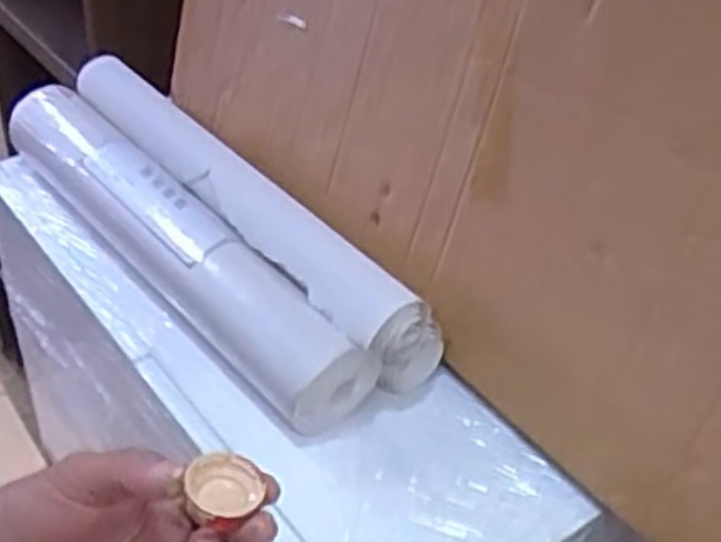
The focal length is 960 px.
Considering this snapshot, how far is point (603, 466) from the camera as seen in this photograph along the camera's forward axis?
789 mm

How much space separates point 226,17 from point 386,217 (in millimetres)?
338

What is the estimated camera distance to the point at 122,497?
1.311ft

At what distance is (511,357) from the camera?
33.72 inches

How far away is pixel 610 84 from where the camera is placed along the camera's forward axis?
72.2 centimetres

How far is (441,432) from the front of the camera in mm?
862

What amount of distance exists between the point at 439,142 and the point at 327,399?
0.828 feet

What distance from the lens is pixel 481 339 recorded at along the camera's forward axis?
0.877 m

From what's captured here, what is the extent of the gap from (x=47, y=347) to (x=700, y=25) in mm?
826

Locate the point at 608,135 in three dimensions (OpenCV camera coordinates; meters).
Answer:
(0.189, -0.103, 0.728)

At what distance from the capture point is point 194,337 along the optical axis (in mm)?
915

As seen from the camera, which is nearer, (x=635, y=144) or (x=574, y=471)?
(x=635, y=144)

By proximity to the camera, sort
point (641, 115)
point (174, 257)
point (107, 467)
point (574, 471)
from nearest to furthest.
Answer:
point (107, 467), point (641, 115), point (574, 471), point (174, 257)

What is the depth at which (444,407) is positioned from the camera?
88.4 cm

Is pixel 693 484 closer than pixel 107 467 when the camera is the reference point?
No

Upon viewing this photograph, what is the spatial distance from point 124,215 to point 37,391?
42.5cm

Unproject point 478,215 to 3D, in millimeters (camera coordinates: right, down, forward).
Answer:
(105, -49, 855)

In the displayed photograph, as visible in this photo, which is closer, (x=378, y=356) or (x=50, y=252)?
(x=378, y=356)

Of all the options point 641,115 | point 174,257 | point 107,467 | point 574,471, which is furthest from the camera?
point 174,257

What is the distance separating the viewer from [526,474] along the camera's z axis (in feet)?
2.737

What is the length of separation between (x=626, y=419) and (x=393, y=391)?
8.90 inches

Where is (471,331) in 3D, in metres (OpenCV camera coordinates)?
(0.103, 0.056, 0.885)

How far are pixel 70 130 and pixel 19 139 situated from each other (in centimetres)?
7.5
